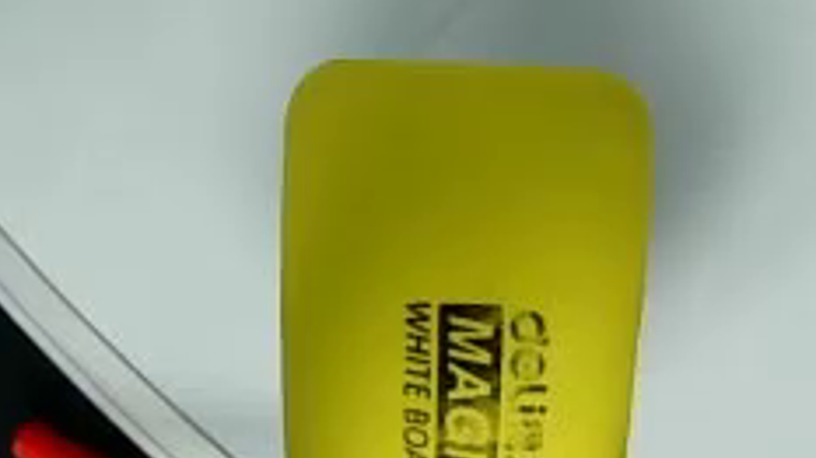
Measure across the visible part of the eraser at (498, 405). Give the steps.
Actual span ≈ 4.3 cm
Opposite edges: (281, 405), (632, 405)
Span in the image = 632 - 281 = 351 px
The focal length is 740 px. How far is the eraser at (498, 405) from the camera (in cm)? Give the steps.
Depth = focal length × actual span / span in the image = 740 × 4.3 / 351 = 9.1 cm
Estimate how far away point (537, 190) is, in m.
0.09
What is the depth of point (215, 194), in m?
0.18
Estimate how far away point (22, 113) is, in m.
0.18
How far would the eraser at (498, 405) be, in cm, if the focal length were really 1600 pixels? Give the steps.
Depth = focal length × actual span / span in the image = 1600 × 4.3 / 351 = 19.6 cm
